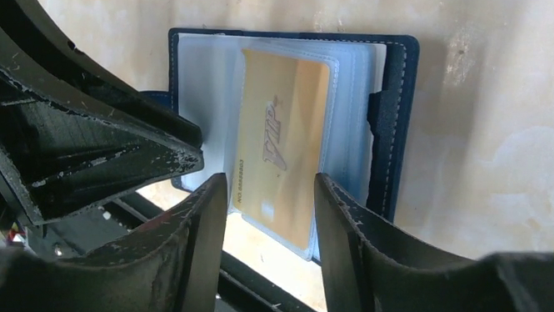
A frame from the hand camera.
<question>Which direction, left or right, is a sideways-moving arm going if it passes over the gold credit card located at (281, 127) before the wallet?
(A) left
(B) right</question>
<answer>(B)</answer>
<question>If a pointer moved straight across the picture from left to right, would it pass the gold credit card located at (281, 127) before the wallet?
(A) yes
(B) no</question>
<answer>(A)</answer>
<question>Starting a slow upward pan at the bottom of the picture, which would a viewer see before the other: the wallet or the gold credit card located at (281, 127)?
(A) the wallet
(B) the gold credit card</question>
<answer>(B)</answer>
